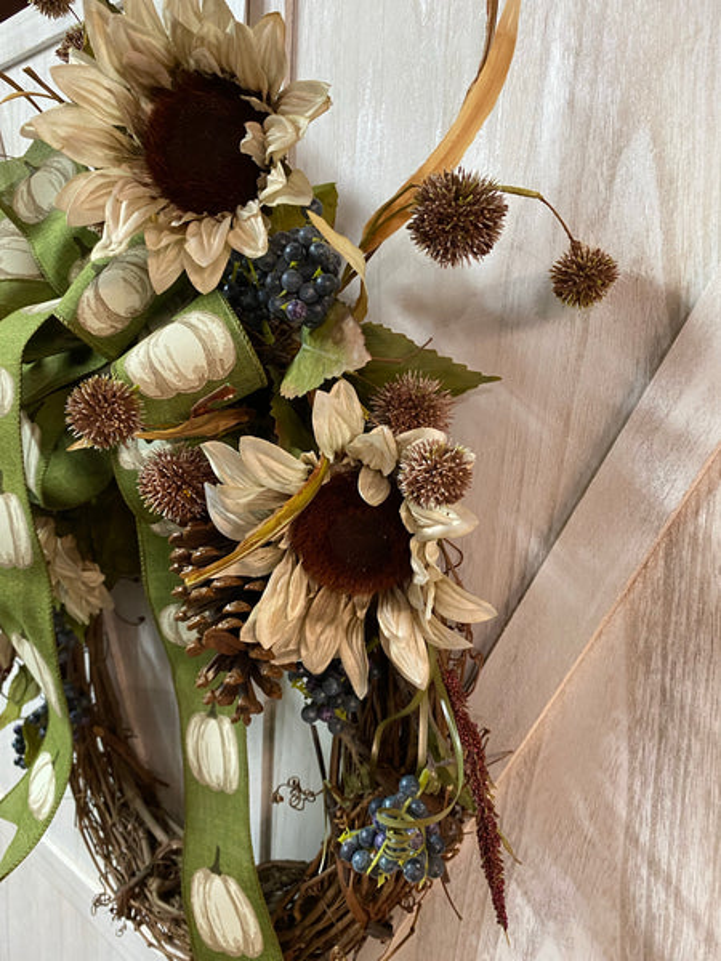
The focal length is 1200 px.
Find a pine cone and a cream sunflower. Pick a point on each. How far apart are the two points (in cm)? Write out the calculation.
Pine cone: at (223, 623), depth: about 79.5 cm
Cream sunflower: at (345, 548), depth: about 78.1 cm
Offset in the image plane: about 9.5 cm
Depth offset = 79.5 - 78.1 = 1.4 cm
Straight-line distance = sqrt(offset in the image plane^2 + depth offset^2) = sqrt(9.5^2 + 1.4^2) = 9.6 cm
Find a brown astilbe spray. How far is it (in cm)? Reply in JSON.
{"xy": [481, 796], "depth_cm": 79.7}
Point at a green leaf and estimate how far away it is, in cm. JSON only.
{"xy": [410, 359], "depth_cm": 82.6}
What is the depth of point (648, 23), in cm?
83.1
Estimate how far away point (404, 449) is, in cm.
75.1
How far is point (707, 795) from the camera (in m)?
0.86
